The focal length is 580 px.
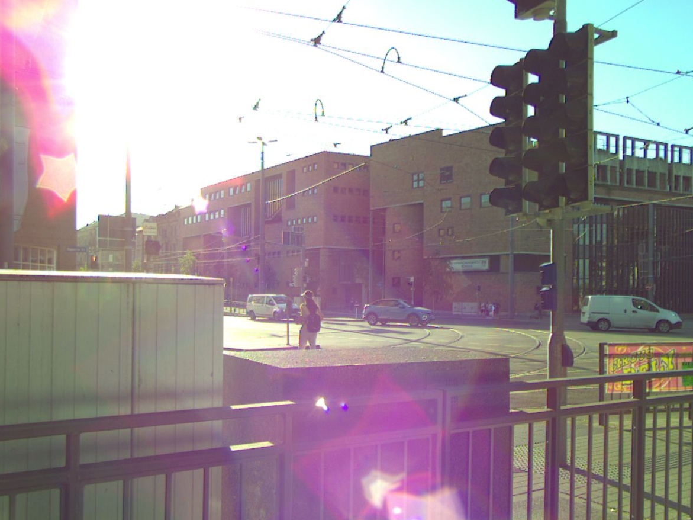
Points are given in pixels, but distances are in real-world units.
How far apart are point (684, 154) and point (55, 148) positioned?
7755cm

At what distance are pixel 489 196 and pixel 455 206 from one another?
215ft

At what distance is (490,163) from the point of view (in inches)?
218

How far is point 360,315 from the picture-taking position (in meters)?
35.8

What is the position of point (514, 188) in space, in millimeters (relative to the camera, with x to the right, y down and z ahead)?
(1458, -601, 5429)

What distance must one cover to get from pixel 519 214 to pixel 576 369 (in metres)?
8.58

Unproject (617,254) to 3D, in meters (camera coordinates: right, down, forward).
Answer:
(29.80, -0.47, 69.78)

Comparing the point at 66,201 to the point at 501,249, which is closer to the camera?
the point at 66,201

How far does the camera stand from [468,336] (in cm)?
2291

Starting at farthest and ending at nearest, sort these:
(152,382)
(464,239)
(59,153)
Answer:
(464,239)
(59,153)
(152,382)

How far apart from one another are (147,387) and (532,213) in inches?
258

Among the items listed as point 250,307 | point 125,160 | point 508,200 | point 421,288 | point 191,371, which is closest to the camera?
point 508,200

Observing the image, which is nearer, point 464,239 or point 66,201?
point 66,201

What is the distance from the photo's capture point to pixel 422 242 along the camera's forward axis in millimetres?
72797

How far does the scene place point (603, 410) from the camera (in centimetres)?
822

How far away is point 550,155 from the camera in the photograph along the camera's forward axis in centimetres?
503

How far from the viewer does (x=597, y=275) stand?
69.3 m

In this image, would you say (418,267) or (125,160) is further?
(418,267)

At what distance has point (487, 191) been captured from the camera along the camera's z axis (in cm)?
572

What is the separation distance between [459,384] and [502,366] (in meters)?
3.35

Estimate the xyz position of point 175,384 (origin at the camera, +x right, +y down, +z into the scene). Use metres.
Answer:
(-2.90, 2.03, 9.52)

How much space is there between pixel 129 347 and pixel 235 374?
263 inches

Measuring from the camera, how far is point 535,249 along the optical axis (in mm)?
67148
